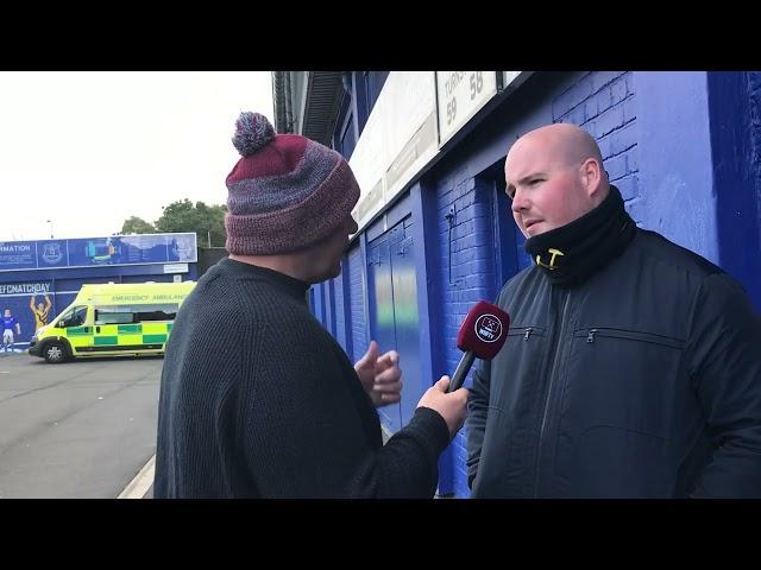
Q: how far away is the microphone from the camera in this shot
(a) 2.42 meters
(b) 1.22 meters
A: a
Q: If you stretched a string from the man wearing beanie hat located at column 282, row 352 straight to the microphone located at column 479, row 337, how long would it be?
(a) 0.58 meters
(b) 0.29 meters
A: a
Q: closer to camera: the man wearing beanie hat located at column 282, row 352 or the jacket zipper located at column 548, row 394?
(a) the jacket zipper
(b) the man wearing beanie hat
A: b
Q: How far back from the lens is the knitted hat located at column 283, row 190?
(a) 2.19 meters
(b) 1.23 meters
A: a
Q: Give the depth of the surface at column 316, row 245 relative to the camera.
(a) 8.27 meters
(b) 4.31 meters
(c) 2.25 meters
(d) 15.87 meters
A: c
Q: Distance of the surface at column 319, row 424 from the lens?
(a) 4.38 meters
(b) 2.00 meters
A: b
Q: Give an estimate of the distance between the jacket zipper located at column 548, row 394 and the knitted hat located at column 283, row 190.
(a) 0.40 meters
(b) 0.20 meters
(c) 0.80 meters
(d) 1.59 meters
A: c
